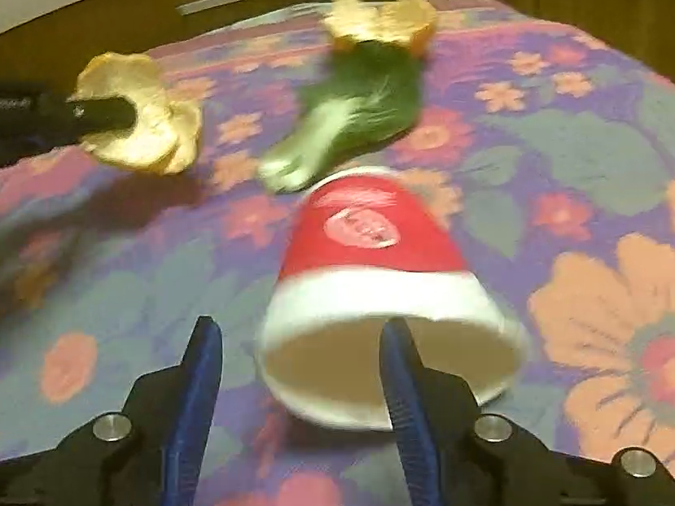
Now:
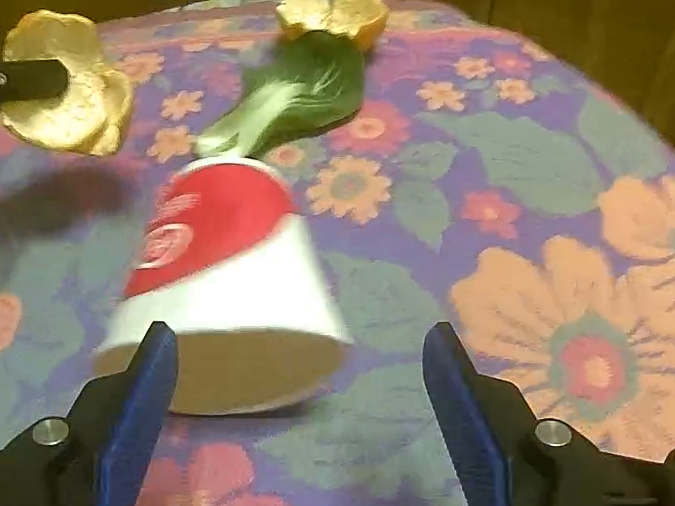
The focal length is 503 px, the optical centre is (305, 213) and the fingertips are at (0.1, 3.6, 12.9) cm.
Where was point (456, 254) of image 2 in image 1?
[531, 262]
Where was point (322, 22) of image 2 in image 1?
[371, 31]
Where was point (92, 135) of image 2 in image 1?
[164, 156]
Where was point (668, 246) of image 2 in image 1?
out of view
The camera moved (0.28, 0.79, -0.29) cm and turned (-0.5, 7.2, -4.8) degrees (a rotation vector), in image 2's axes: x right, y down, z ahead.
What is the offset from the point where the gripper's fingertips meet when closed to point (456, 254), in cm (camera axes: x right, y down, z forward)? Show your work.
In image 1: (531, 262)
Lens distortion: too large to triangulate
Estimated depth ≈ 20.3 cm
Right of the camera ≈ 6.3 cm
Down from the camera ≈ 1.7 cm
From the fingertips = (right, down, depth) − fingertips = (6.3, 1.7, 20.3) − (0.1, 3.6, 12.9) = (6.2, -1.9, 7.4) cm
Between the fingers? no
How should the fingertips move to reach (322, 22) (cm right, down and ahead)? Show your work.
In image 1: (371, 31)
Lens distortion: small
Without the rotation = (371, 31) rotated by (0.5, -7.2, 4.8) degrees = (323, 31)
Shift in y = 31 − 22 = 9 px, too small to triangulate
Estimated depth ≈ 31.8 cm
Right of the camera ≈ 1.1 cm
Down from the camera ≈ -12.7 cm
From the fingertips = (right, down, depth) − fingertips = (1.1, -12.7, 31.8) − (0.1, 3.6, 12.9) = (1.0, -16.3, 18.9) cm
Between the fingers? no
